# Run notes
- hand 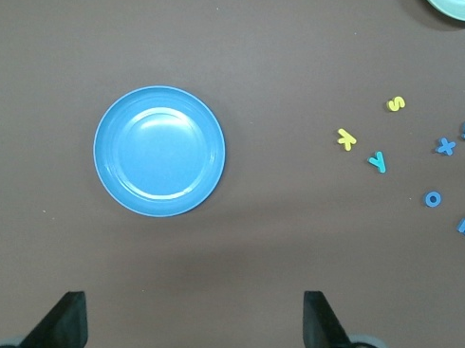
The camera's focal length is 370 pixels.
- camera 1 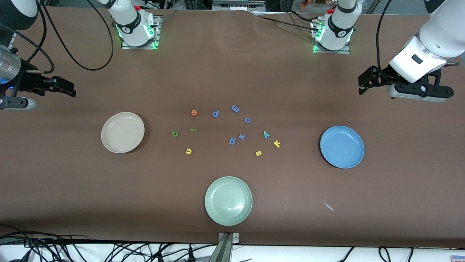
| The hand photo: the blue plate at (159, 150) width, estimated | 0.198 m |
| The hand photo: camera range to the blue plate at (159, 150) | 0.569 m |
